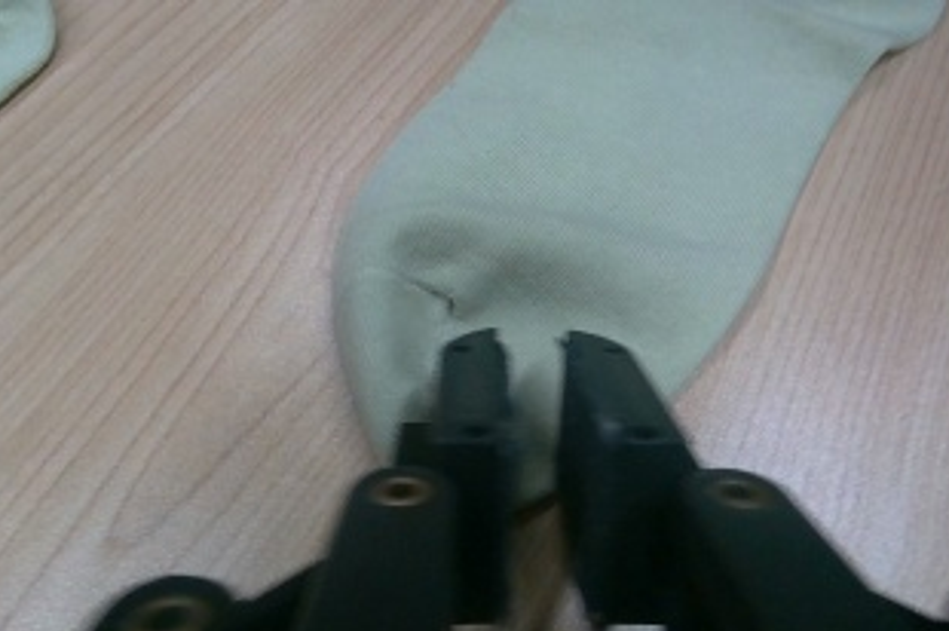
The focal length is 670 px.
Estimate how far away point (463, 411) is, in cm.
7.9
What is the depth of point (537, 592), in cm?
10.1
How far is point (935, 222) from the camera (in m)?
0.134
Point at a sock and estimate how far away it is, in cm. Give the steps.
Position in the image: (616, 170)
Edges: (451, 87), (753, 290)
Apparent size = √((753 − 451)² + (290 − 87)²) = 364 px
Real size ≈ 7.8 cm
Distance from the camera = focal length × real size ÷ apparent size = 670 × 7.8 ÷ 364 = 14.4 cm
